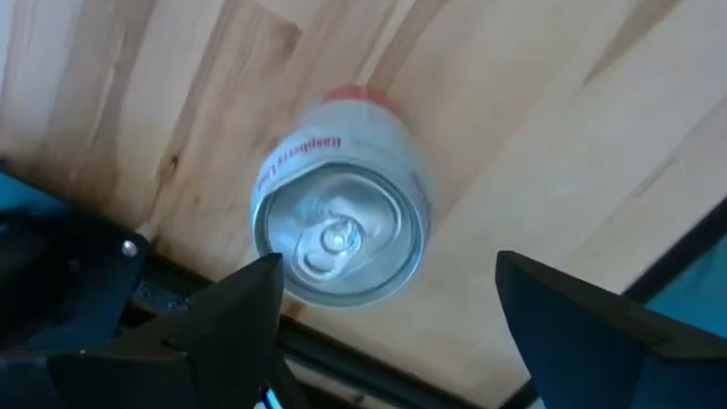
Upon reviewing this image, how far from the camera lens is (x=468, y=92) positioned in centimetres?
22.9

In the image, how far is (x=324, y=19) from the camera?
0.695 feet

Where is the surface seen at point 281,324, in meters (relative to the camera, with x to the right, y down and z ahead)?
(-0.060, 0.087, 0.284)

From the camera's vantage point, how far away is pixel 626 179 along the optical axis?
25.2 centimetres

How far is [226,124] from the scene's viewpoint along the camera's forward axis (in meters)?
0.232

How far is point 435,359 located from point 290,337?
0.376 feet

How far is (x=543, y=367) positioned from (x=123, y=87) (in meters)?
0.248

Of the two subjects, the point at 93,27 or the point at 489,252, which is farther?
the point at 489,252

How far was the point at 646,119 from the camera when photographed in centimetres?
23.7

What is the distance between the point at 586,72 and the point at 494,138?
0.063 metres

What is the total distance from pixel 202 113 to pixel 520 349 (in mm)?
210

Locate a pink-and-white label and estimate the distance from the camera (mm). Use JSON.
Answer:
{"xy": [331, 147], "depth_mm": 122}

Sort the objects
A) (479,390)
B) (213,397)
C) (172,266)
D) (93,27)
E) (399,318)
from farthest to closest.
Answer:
(479,390) > (399,318) > (172,266) > (93,27) > (213,397)

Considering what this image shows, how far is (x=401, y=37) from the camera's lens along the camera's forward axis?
0.216m

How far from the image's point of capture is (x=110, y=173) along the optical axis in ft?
0.795

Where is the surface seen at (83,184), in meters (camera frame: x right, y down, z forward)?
(-0.179, -0.013, 0.244)

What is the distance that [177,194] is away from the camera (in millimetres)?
248

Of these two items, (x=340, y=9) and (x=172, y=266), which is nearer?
(x=340, y=9)
